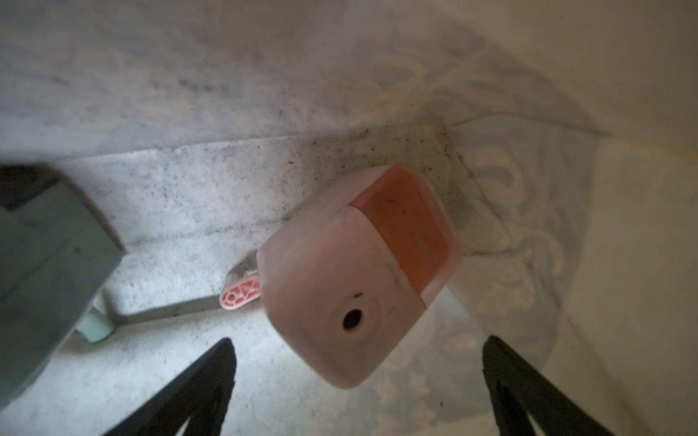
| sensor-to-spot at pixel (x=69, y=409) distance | 5.9 inches. |
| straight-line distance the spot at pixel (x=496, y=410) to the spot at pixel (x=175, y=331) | 7.1 inches. |
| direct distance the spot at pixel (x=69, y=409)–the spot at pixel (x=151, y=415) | 6.4 inches. |
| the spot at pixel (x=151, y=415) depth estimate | 2.5 inches. |
